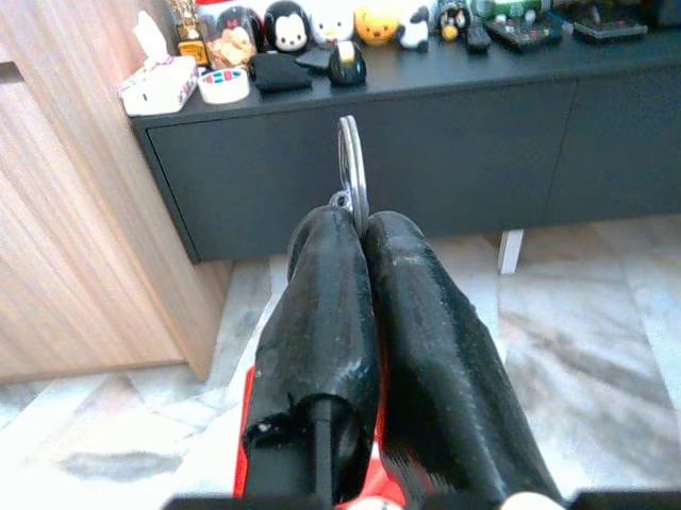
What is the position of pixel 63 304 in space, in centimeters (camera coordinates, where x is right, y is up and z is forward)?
(-53.0, -12.0, 83.0)

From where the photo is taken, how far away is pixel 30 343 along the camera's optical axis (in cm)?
90.1

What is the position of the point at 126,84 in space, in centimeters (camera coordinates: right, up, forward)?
(-37.4, 28.0, 76.4)

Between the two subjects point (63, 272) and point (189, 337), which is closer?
point (63, 272)

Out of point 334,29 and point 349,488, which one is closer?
point 349,488

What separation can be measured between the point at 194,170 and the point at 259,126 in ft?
0.527

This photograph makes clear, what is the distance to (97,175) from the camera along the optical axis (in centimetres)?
67.4

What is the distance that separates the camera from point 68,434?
36.97 inches

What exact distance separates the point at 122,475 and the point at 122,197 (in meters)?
0.568

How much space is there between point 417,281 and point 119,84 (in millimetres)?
858

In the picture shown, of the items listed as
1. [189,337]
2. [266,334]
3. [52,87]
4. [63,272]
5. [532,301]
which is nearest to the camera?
[266,334]

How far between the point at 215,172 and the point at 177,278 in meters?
0.244

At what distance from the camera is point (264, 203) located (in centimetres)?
90.1

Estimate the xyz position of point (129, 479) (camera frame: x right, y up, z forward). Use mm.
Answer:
(-416, -476, 854)

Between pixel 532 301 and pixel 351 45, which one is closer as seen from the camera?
pixel 351 45

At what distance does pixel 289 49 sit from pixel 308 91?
0.256 metres

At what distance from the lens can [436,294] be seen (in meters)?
0.063

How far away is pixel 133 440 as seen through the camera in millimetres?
915

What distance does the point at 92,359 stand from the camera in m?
0.943

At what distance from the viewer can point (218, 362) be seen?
41.01 inches

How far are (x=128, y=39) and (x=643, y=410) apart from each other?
4.081 ft

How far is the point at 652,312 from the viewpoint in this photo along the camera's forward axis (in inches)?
40.26

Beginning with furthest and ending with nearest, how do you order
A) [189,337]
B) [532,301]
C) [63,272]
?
[532,301] > [189,337] > [63,272]
